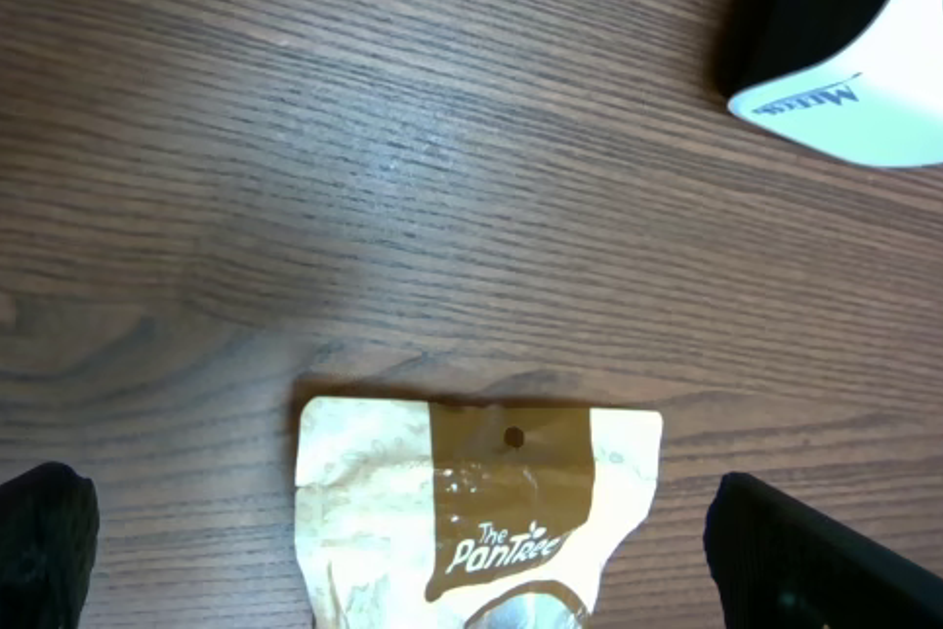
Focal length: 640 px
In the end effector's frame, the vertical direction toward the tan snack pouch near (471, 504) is down.
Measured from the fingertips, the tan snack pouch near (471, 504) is 121 millimetres away.
